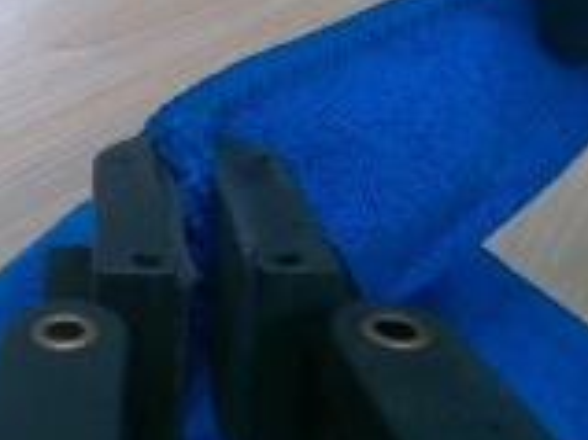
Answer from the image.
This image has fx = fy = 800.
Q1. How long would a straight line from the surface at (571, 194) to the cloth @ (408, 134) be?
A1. 151 mm or so.

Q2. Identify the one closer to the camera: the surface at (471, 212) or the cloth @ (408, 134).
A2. The cloth @ (408, 134) sits closer.

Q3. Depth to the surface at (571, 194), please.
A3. 274 mm or so.

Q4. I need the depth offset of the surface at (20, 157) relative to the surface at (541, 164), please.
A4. Looks like 48 mm.

